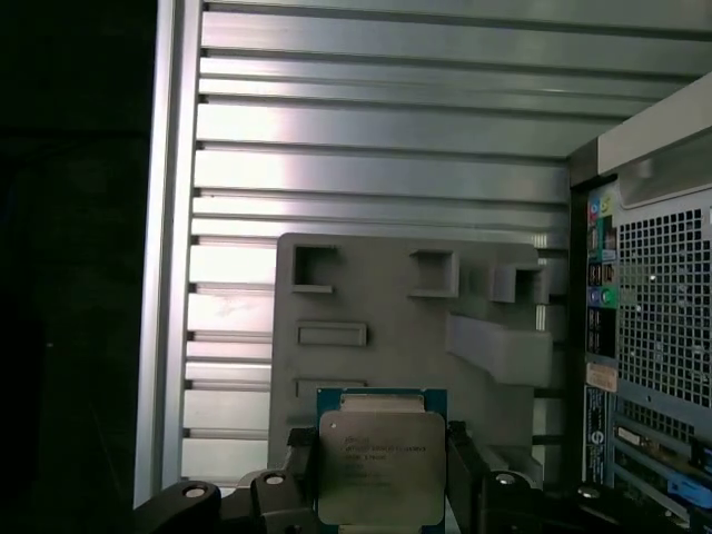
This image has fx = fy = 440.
Query: So how far away from us is pixel [551, 516] in this picture? Use a full sentence.
Result: Relative to the camera, pixel [551, 516] sits at a depth of 9.9 centimetres.
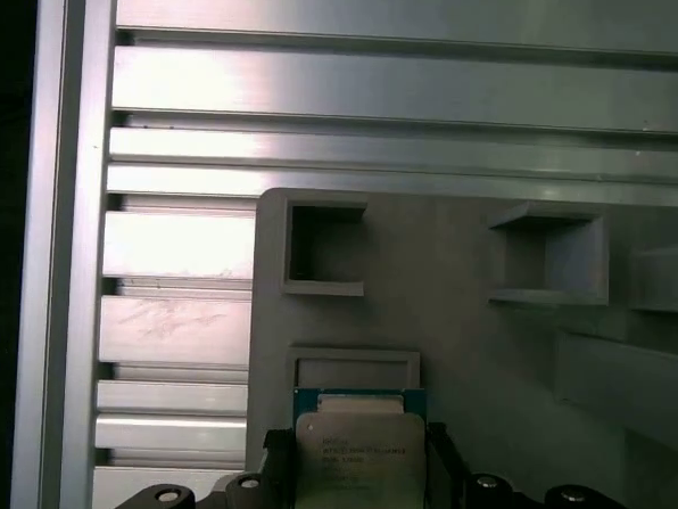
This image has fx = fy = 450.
Query: So how far away from us is pixel [175, 42] in this picture? Use a full sentence.
Result: Relative to the camera, pixel [175, 42] sits at a depth of 22.1 centimetres.
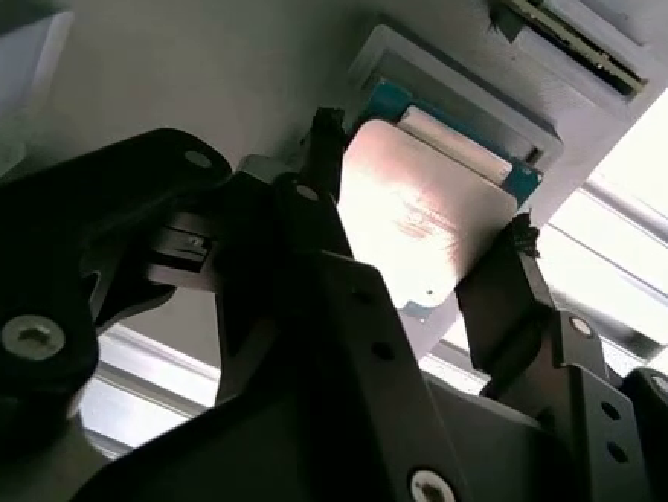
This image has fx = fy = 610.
Query: So how far away from us is pixel [502, 267] in this picture? Use a full sentence.
Result: Relative to the camera, pixel [502, 267] sits at a depth of 14.0 centimetres.
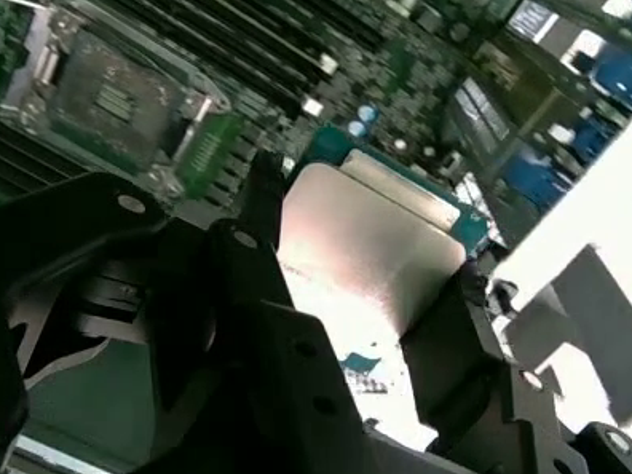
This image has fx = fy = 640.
Query: So how far away from us is pixel [192, 171] in this picture? Use a full sentence.
Result: Relative to the camera, pixel [192, 171] sits at a depth of 35.0 centimetres.
